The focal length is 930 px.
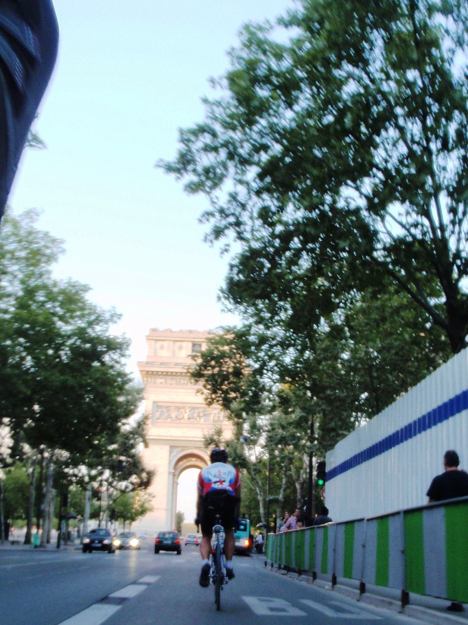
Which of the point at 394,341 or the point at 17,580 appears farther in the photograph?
the point at 394,341

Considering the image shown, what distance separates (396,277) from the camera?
20681mm

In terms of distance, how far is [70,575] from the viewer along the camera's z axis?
16099 mm

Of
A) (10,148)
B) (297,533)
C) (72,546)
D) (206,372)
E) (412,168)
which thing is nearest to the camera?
(10,148)

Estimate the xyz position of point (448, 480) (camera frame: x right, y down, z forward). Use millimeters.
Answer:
(2546, 1992, 10954)

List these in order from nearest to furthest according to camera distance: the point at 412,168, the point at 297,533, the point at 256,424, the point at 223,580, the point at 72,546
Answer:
the point at 223,580 < the point at 412,168 < the point at 297,533 < the point at 256,424 < the point at 72,546

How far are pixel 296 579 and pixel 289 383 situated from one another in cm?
971

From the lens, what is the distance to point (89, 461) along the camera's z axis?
6299cm

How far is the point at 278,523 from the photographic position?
62367 millimetres

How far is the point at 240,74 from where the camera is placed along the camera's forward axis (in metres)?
19.2

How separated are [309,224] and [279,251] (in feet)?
4.54

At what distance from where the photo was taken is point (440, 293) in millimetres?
26032

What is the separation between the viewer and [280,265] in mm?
20697

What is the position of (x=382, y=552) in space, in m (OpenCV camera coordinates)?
(2.00, 3.23, 12.36)

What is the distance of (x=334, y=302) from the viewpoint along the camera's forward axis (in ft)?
72.6

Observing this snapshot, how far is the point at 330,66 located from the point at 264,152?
2.35 meters

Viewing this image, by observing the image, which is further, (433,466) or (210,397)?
(210,397)

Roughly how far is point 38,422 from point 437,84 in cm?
2671

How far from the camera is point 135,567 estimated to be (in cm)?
2187

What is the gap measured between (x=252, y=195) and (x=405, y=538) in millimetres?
10818

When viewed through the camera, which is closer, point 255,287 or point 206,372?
point 255,287

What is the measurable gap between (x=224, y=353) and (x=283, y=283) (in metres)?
10.7

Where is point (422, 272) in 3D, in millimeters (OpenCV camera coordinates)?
(4414, -933, 21923)
